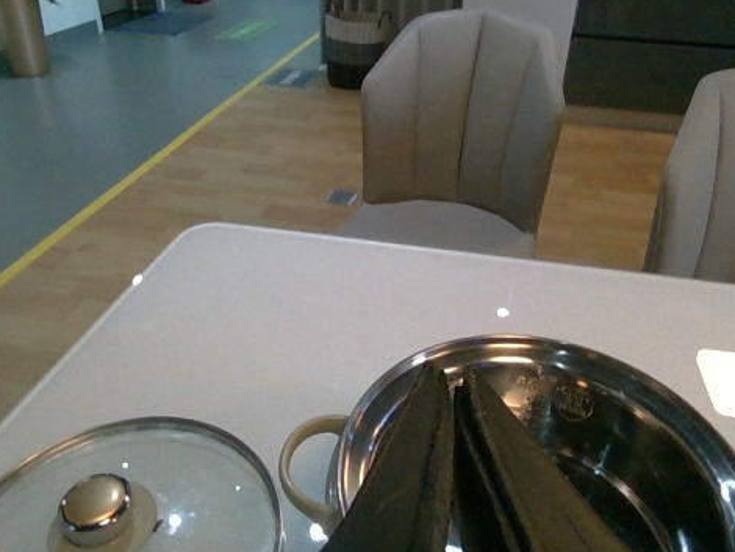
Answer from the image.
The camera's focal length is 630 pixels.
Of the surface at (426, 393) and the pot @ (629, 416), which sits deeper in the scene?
pot @ (629, 416)
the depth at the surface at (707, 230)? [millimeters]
1117
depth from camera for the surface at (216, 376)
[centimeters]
62.8
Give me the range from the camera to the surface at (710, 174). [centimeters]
107.3
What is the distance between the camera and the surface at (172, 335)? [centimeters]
68.2
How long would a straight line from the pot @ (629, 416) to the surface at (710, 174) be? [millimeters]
828
